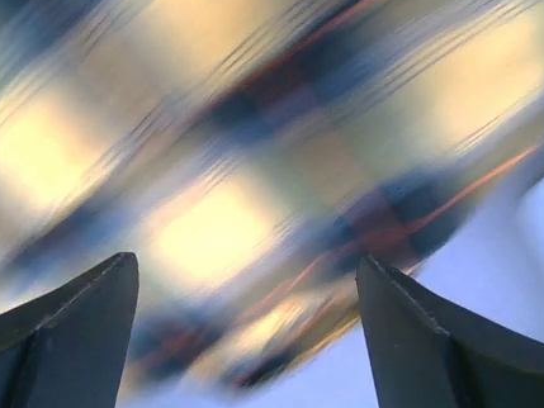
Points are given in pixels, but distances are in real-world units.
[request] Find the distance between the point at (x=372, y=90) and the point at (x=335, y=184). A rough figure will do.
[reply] 47 mm
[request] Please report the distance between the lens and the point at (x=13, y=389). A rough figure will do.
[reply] 73 mm
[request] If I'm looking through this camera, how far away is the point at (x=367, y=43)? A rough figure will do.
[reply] 215 mm
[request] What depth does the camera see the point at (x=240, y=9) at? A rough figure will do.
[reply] 199 mm
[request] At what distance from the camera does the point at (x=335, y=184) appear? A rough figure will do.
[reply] 243 mm
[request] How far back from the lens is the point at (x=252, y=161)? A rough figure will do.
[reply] 233 mm
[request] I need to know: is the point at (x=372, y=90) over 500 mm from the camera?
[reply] Nope
